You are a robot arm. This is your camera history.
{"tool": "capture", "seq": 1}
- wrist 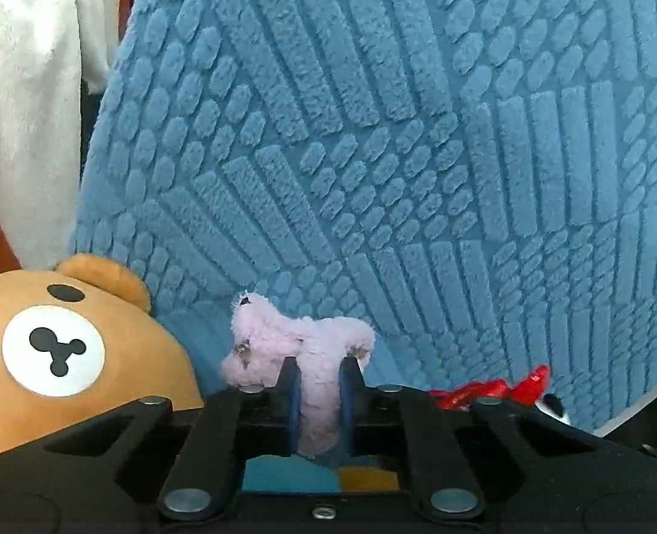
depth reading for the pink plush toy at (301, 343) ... 142 mm
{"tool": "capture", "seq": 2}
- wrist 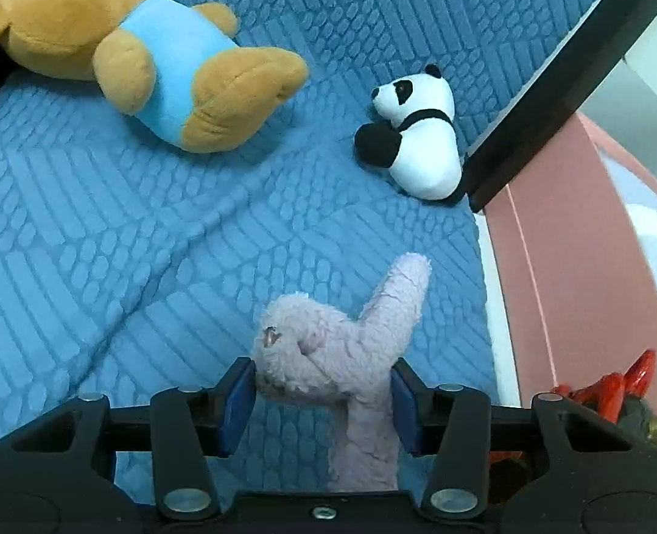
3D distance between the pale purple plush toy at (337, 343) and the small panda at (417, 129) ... 233 mm
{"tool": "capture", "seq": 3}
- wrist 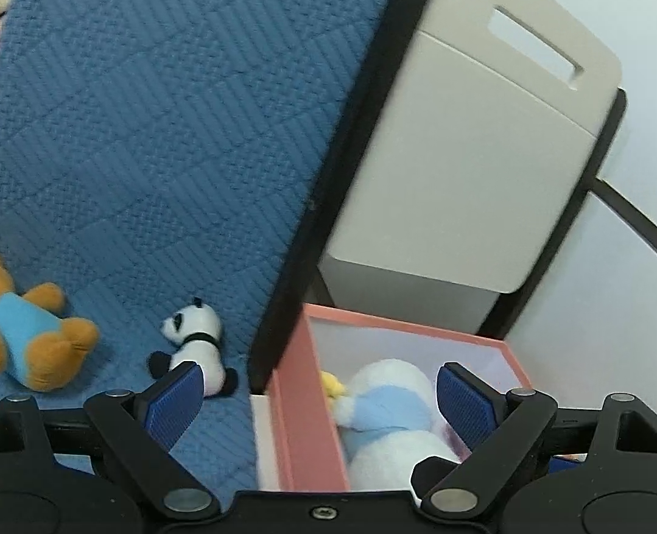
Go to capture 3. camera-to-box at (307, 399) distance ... 431 mm
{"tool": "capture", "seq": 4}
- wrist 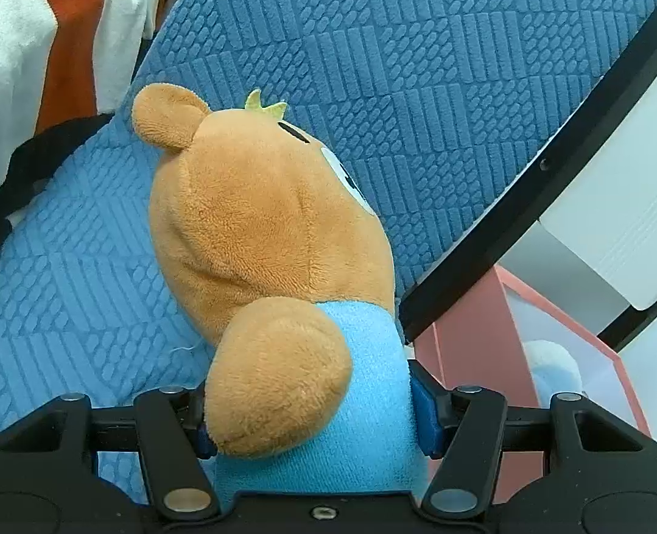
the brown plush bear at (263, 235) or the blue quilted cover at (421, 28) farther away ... the blue quilted cover
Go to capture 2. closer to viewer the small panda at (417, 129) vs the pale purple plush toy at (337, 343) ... the pale purple plush toy
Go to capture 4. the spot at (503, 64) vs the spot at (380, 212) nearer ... the spot at (503, 64)
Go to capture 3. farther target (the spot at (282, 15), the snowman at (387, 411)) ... the snowman at (387, 411)
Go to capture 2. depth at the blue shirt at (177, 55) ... 219 mm
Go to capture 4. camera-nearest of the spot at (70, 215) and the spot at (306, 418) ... the spot at (306, 418)
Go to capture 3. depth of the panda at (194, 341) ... 483 mm
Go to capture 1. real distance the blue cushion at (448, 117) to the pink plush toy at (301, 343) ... 92 mm
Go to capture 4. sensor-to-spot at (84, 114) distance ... 376 mm
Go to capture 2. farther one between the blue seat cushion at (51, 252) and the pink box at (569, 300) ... the pink box
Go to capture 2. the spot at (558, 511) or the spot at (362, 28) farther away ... the spot at (362, 28)
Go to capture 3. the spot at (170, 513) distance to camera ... 56 mm
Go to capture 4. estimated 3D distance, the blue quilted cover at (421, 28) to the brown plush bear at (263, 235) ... 322 mm
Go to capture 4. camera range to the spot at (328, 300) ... 128 mm
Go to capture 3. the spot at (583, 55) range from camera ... 436 mm
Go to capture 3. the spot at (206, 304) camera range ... 519 mm
